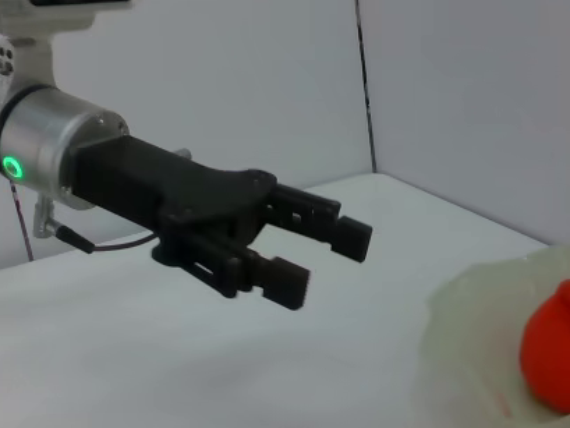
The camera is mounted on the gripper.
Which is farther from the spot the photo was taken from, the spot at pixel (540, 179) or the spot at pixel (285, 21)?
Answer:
The spot at pixel (285, 21).
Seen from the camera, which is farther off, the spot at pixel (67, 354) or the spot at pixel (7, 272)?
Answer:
The spot at pixel (7, 272).
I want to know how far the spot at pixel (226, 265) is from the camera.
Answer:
400 mm.
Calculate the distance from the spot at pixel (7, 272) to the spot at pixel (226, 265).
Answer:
515 mm.
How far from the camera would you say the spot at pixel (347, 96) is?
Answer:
966 mm.
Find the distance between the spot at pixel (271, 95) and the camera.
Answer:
933 mm.
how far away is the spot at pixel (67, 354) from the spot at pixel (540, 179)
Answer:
418 mm.
